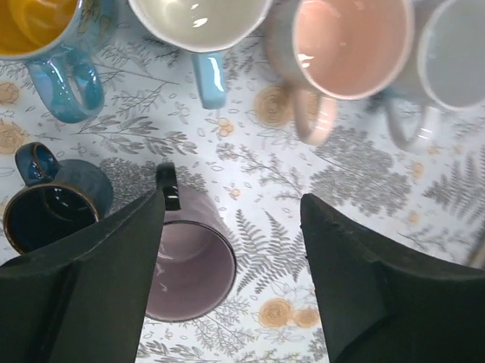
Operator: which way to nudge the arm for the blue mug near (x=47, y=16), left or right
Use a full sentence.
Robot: To reach the blue mug near (x=47, y=16), the hand has to go left.
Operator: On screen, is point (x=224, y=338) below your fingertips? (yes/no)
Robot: Yes.
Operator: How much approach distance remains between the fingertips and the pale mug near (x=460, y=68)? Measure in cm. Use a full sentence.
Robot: The approach-axis offset between the TCP and the pale mug near (x=460, y=68) is 16.9 centimetres.
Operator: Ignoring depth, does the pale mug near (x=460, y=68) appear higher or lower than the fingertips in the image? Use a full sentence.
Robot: The pale mug near (x=460, y=68) is higher in the image.
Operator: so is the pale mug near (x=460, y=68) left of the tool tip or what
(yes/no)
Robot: no
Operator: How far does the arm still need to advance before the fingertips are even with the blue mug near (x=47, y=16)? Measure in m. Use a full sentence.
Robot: The forward offset of the blue mug near (x=47, y=16) from the gripper's fingertips along the gripper's pointing direction is 0.178 metres.
